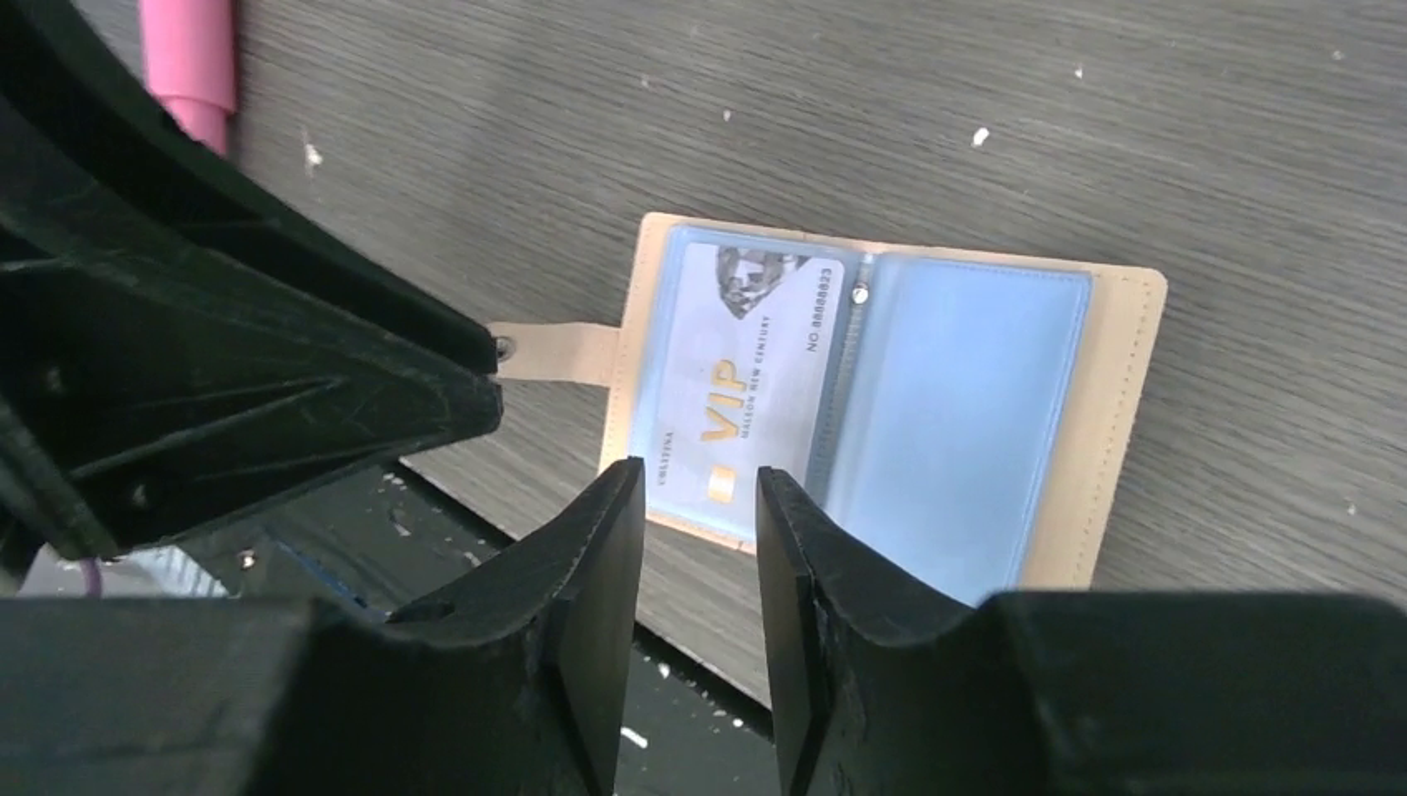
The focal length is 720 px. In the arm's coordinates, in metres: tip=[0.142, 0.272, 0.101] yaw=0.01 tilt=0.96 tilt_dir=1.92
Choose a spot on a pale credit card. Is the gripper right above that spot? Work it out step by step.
Pale credit card: at (759, 297)
Spot straight below the gripper: (806, 456)
Offset right in the image ≈ -0.015 m
Offset up in the image ≈ 0.050 m
Image right, in the arm's axes = (cos(yaw), sin(yaw)) = (cos(0.01), sin(0.01)) = (1.000, 0.010)
Image up, in the arm's axes = (-sin(yaw), cos(yaw)) = (-0.010, 1.000)
Move = offset right * image right + offset up * image up = -0.015 * (1.000, 0.010) + 0.050 * (-0.010, 1.000) = (-0.015, 0.050) m
Goal = tip + move = (0.142, 0.272) + (-0.015, 0.050) = (0.127, 0.322) m
Length of the move = sqrt((-0.015)^2 + 0.050^2) = 0.052 m
Lined up (within 0.02 m)? 0.052 >= 0.02, so no
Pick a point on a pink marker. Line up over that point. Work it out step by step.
Pink marker: at (198, 62)
Spot straight below the gripper: (806, 456)
Offset right in the image ≈ -0.267 m
Offset up in the image ≈ 0.164 m
Image right, in the arm's axes = (cos(yaw), sin(yaw)) = (cos(0.01), sin(0.01)) = (1.000, 0.010)
Image up, in the arm's axes = (-sin(yaw), cos(yaw)) = (-0.010, 1.000)
Move = offset right * image right + offset up * image up = -0.267 * (1.000, 0.010) + 0.164 * (-0.010, 1.000) = (-0.269, 0.161) m
Goal = tip + move = (0.142, 0.272) + (-0.269, 0.161) = (-0.127, 0.433) m
Length of the move = sqrt((-0.269)^2 + 0.161^2) = 0.313 m
Lined up before the move (within 0.02 m)? 0.313 >= 0.02, so no
